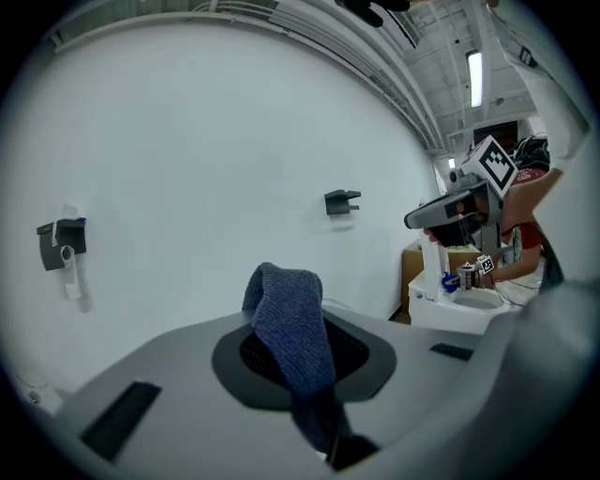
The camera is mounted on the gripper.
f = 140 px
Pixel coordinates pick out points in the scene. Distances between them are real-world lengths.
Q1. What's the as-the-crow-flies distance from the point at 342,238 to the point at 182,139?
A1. 80.0cm

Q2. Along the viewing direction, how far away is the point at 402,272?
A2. 113.0cm

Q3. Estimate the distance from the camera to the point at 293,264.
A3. 55.9cm

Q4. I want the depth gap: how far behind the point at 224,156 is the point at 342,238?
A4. 28.5cm

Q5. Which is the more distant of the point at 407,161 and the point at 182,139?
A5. the point at 407,161

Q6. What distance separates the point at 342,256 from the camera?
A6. 70.6cm

